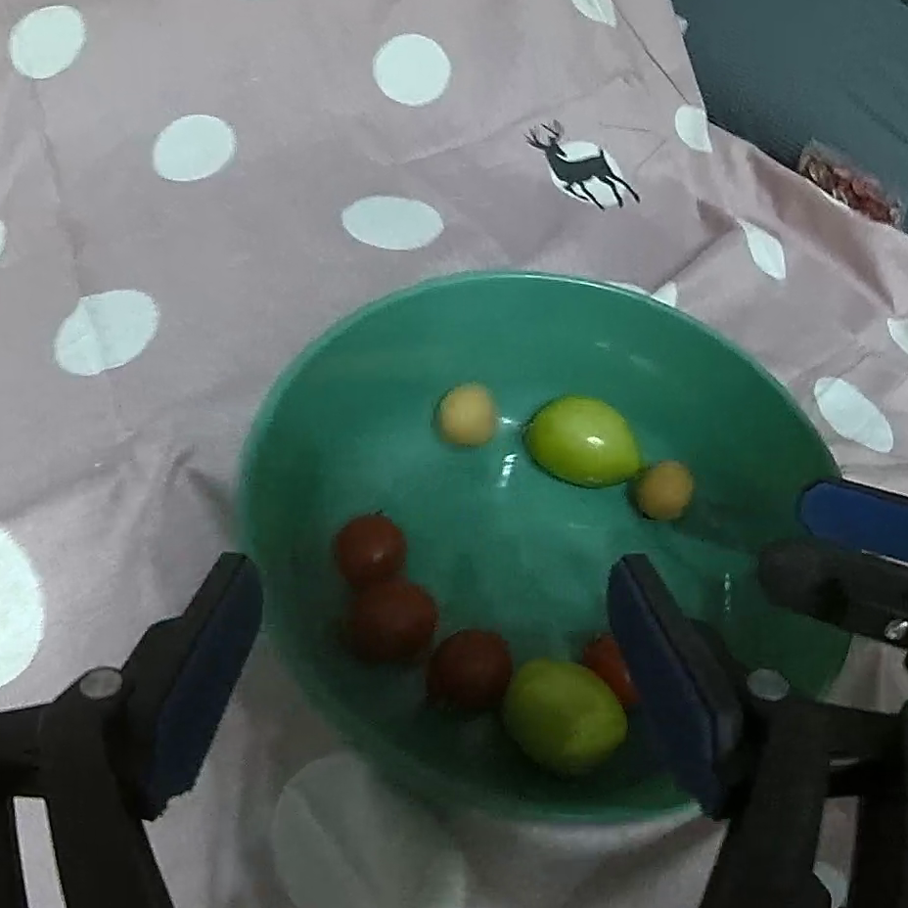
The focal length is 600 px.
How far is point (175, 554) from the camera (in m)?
0.20
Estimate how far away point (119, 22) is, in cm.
37.9
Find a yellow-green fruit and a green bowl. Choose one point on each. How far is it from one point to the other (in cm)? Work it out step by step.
Yellow-green fruit: at (577, 438), depth ~ 25.1 cm
Green bowl: at (513, 549), depth ~ 24.5 cm
Difference across the image ~ 5.4 cm
Depth difference = 25.1 - 24.5 = 0.6 cm
Distance = sqrt(difference across the image**2 + depth difference**2) = sqrt(5.4**2 + 0.6**2) = 5.4 cm
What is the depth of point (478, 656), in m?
0.19
